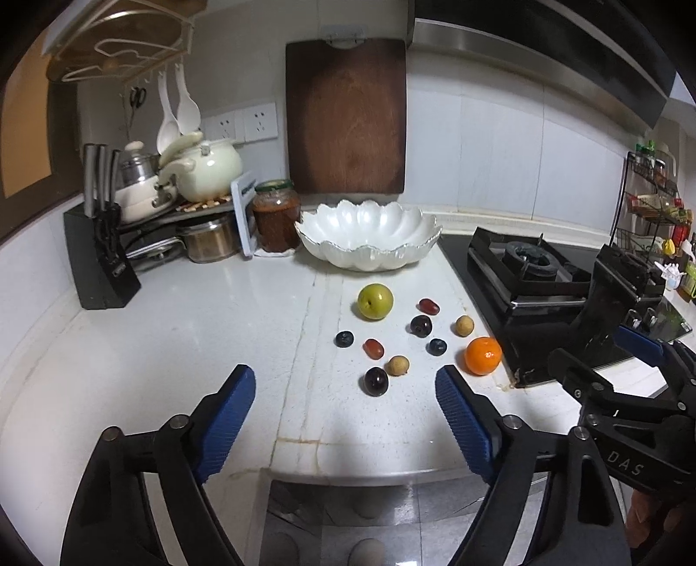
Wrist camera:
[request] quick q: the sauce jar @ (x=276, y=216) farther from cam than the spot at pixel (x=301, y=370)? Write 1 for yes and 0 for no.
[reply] 1
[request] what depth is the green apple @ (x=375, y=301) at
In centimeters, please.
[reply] Around 34.4 centimeters.
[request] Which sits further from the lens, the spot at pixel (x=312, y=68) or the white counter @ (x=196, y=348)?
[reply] The spot at pixel (x=312, y=68), it's more distant.
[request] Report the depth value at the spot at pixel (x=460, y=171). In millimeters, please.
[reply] About 574 millimeters.
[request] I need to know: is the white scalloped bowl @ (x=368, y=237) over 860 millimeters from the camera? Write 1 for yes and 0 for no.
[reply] 0
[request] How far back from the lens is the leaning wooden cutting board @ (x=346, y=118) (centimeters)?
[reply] Around 49.5 centimeters.
